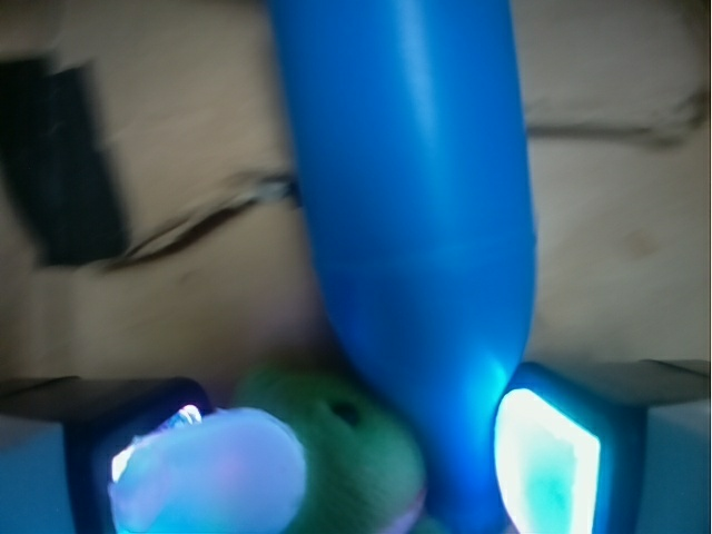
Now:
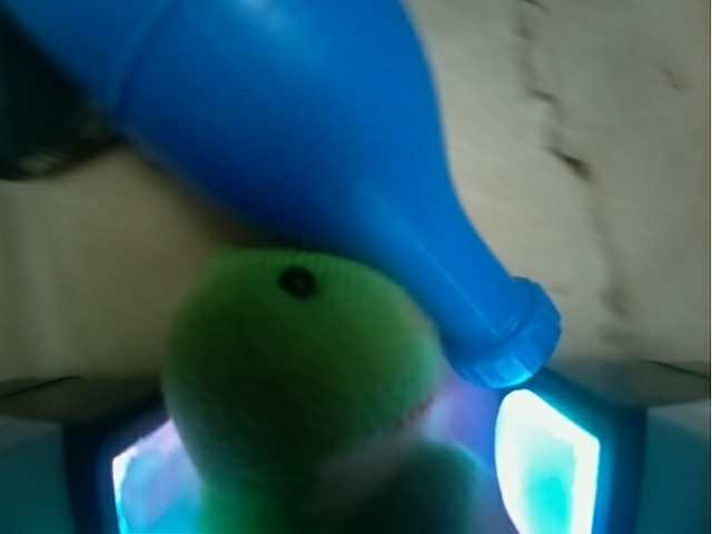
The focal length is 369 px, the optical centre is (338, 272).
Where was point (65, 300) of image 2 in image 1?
[47, 323]
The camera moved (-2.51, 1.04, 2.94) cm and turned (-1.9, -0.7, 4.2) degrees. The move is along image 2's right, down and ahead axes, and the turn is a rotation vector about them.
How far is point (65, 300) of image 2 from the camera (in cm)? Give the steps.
In image 1: (47, 323)
Lens distortion: too large to triangulate
Estimated depth ≈ 6.0 cm
